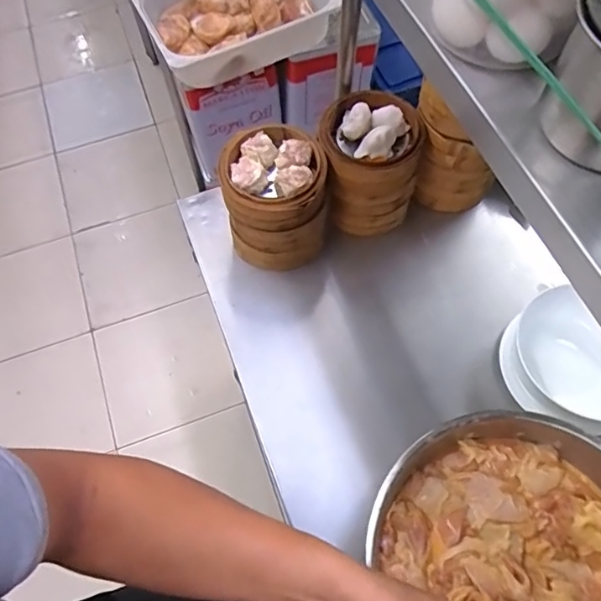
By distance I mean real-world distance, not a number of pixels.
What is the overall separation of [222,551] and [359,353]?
0.401 meters

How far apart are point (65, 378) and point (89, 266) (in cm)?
40.6

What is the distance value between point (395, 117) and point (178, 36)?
702mm

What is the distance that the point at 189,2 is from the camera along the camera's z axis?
1225mm

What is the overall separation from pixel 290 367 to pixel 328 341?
0.233 feet

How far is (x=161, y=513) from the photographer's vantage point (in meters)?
0.428

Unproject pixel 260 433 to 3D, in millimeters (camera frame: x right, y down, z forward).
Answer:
(-55, 183, 718)

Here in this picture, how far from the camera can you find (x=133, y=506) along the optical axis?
1.386ft

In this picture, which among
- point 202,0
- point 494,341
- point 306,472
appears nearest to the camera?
point 306,472

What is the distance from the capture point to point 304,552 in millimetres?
445

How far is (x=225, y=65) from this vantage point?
1160 millimetres

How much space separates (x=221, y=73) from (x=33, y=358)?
114.9 centimetres

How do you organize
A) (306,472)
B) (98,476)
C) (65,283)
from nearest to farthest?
1. (98,476)
2. (306,472)
3. (65,283)

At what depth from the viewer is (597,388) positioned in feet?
2.418

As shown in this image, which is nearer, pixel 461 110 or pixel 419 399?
pixel 461 110

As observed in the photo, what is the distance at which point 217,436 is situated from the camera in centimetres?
161.9

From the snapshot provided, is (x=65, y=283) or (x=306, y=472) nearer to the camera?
(x=306, y=472)

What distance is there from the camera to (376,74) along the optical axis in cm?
141.0

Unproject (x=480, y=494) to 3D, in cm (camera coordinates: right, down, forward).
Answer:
(21.0, 22.7, 60.7)

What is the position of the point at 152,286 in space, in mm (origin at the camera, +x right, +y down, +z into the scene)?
(-525, -49, 1844)

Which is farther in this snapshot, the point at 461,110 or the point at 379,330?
the point at 379,330

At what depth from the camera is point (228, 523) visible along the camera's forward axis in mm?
444

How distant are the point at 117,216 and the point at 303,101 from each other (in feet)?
3.021
